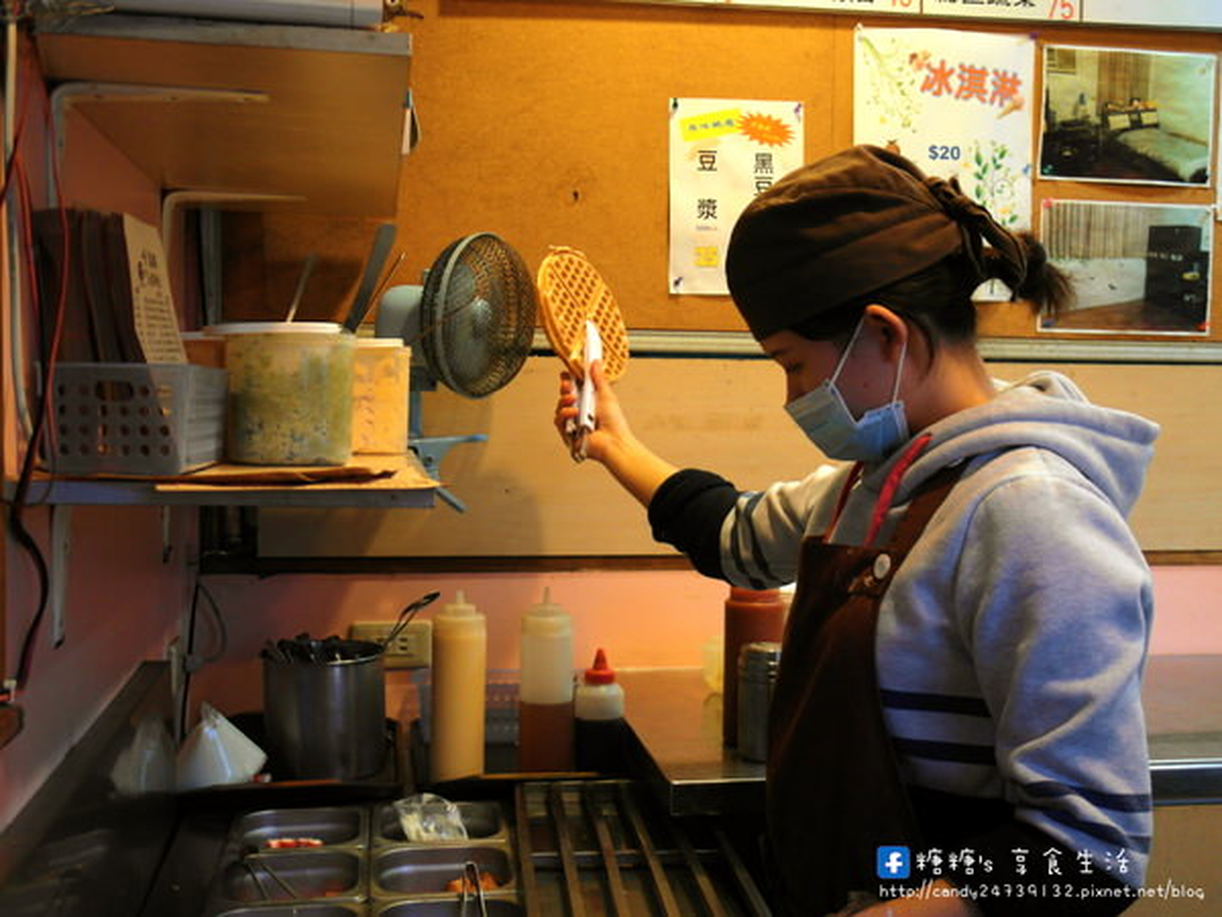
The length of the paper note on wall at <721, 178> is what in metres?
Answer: 0.30
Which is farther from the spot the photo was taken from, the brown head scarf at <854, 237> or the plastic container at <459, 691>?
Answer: plastic container
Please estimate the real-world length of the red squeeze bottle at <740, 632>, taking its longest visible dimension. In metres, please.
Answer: 0.20
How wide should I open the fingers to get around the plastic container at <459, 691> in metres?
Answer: 0.07
